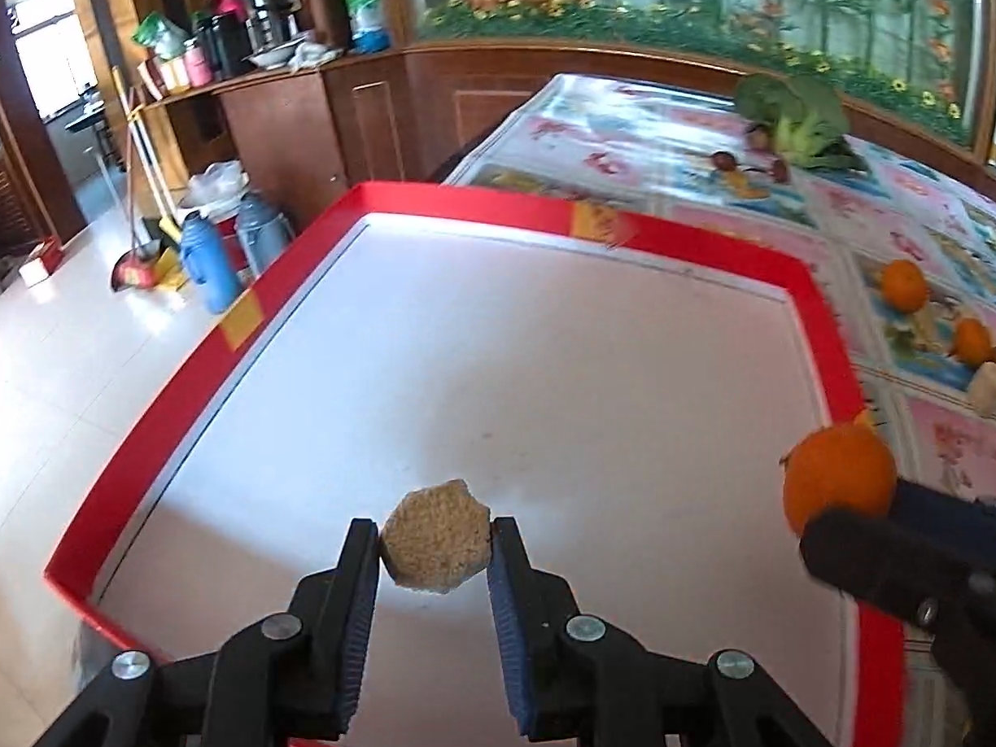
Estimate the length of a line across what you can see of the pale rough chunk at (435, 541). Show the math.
Actual span ≈ 2.5 cm
Edges: (434, 486), (436, 591)
Span in the image = sqrt((436 - 434)^2 + (591 - 486)^2) = 105 px
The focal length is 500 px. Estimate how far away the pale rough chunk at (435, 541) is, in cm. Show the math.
Distance = focal length * actual span / span in the image = 500 * 2.5 / 105 = 11.9 cm
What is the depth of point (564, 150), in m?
0.377
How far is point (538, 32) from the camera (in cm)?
105.2
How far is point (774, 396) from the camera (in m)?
0.179
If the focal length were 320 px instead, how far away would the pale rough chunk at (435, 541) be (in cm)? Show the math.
Distance = focal length * actual span / span in the image = 320 * 2.5 / 105 = 7.6 cm
